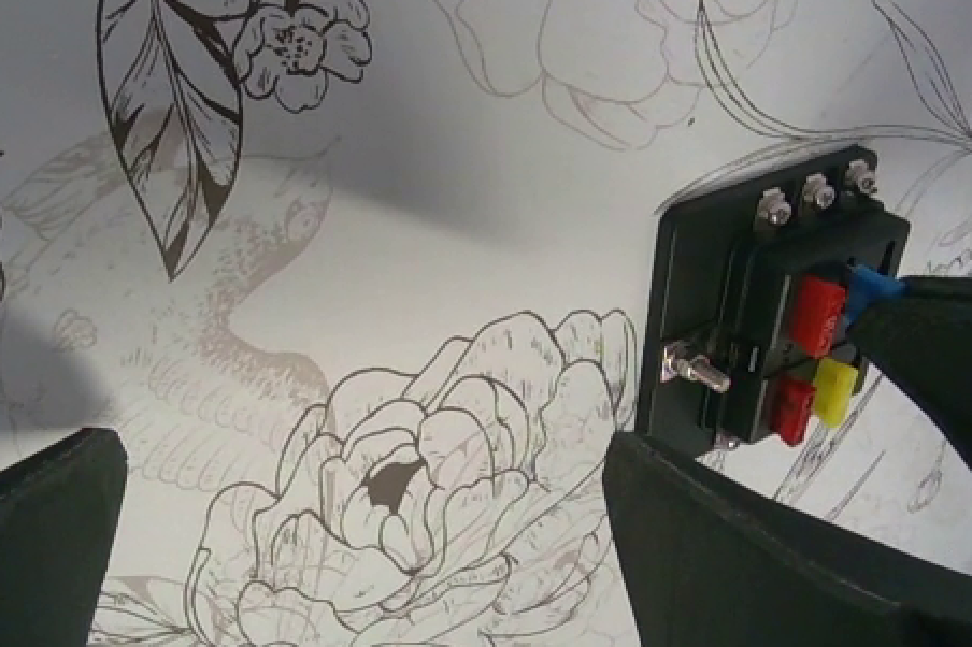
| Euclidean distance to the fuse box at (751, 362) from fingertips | 0.128 m |
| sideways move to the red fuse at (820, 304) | right 0.116 m |
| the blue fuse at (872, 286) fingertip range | 0.139 m |
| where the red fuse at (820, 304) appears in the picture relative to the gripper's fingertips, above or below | above |
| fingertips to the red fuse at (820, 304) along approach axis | 0.056 m |
